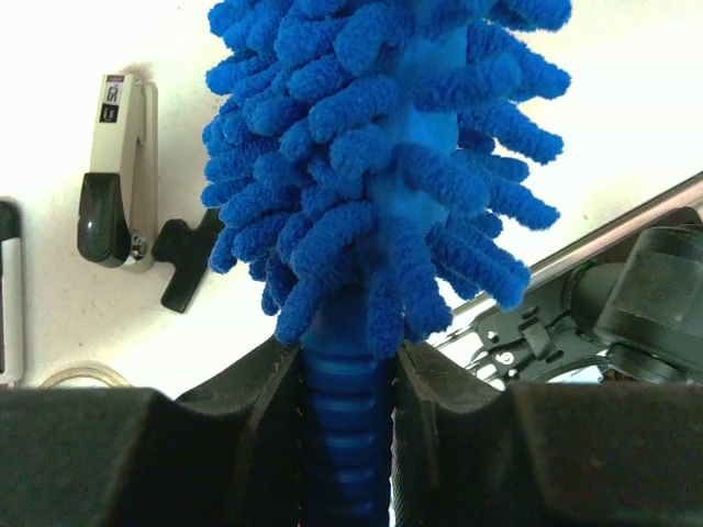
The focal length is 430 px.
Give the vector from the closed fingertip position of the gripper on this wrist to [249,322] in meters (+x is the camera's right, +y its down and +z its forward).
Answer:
(-0.082, 0.031, 0.205)

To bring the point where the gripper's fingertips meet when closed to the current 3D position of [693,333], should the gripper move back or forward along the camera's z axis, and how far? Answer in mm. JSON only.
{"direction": "forward", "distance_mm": 62}

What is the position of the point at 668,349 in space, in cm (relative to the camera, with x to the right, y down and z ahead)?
(15.9, 4.3, 21.4)

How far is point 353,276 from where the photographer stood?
0.314 ft

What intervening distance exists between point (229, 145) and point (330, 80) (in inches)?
1.28

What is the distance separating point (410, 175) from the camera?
88 millimetres

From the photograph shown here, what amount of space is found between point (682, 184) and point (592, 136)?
0.090 meters

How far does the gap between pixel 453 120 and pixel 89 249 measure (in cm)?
28.7

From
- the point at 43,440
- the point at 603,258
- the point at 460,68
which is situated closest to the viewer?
the point at 43,440

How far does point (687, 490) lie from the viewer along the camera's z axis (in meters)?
0.029

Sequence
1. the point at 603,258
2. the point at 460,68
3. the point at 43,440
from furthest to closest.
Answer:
the point at 603,258 → the point at 460,68 → the point at 43,440

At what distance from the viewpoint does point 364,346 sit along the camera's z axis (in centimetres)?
10.1

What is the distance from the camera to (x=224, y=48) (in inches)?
13.80

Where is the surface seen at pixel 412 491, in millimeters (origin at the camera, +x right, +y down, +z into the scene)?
(11, 42, 79)

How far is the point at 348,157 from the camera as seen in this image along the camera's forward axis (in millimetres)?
84

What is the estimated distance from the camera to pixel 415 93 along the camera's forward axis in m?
0.087

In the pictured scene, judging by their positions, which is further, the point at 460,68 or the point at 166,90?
the point at 166,90

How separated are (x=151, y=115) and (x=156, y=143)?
21mm

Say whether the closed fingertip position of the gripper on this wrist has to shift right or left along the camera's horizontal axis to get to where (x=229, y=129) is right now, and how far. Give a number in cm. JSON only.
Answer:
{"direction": "left", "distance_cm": 2.7}

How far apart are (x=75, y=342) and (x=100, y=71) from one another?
225 millimetres

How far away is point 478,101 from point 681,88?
0.374 m

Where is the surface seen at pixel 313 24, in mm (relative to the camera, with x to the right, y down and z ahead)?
(-8, -49, 89)

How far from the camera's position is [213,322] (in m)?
0.355

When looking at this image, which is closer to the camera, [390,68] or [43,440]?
[43,440]

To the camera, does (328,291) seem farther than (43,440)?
Yes

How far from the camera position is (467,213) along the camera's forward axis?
0.083 m

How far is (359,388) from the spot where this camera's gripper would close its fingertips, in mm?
49
